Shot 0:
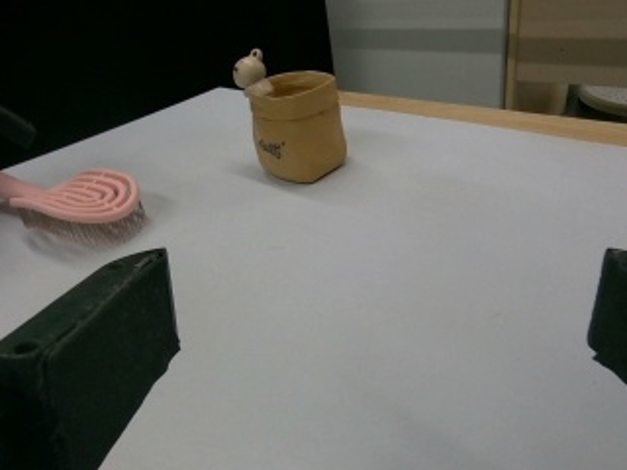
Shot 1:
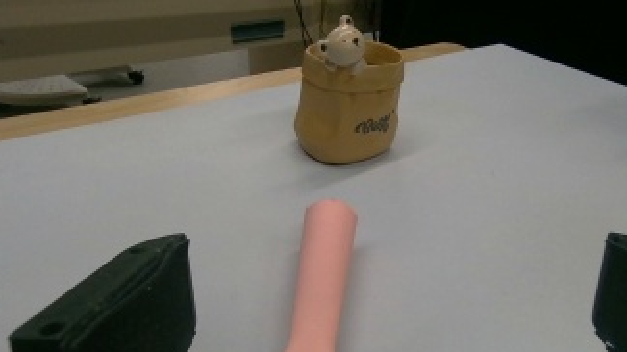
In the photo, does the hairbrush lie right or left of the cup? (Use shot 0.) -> left
